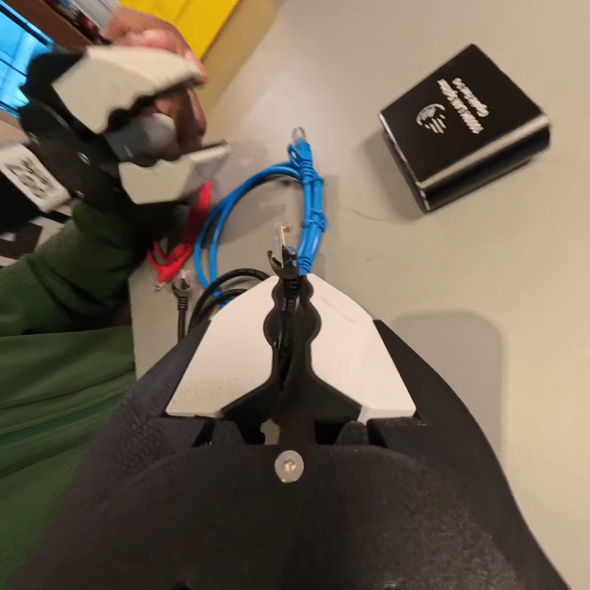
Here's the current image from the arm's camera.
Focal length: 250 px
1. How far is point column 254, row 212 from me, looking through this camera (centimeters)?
23.1 cm
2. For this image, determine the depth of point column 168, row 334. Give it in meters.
0.262 m
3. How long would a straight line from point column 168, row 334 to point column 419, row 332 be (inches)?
9.5 in
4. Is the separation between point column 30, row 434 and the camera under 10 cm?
No
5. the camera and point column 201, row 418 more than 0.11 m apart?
No
